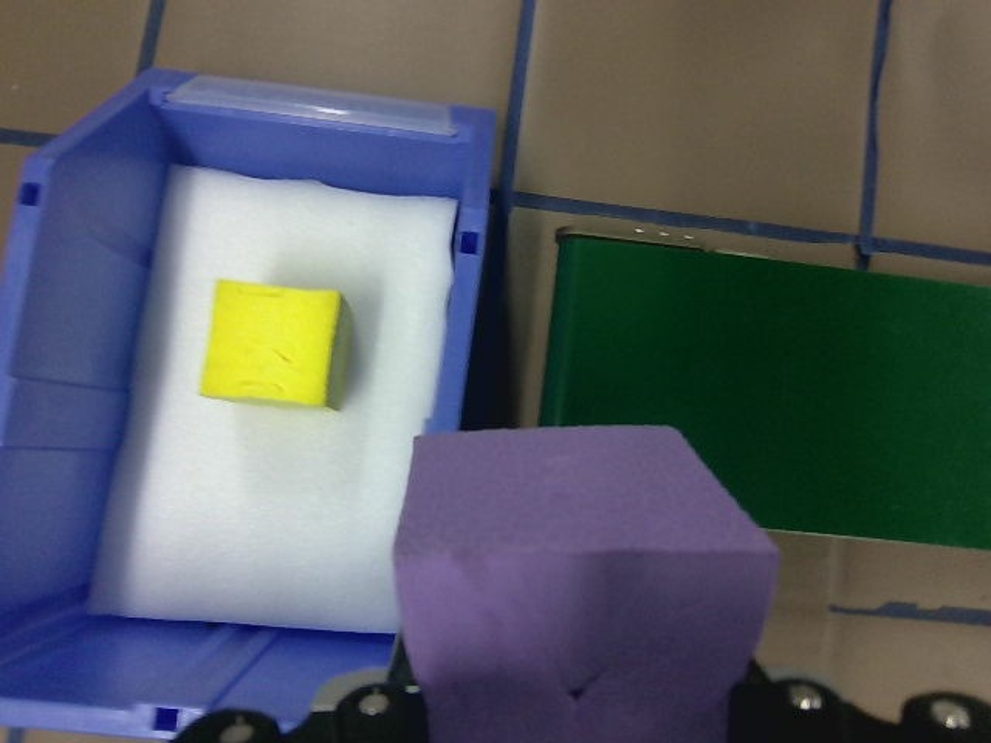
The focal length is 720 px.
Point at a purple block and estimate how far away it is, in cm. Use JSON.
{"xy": [586, 579], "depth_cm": 10.8}
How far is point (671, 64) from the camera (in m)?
0.47
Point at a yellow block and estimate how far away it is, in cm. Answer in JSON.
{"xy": [276, 349], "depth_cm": 34.2}
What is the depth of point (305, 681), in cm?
32.9
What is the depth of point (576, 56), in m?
0.47
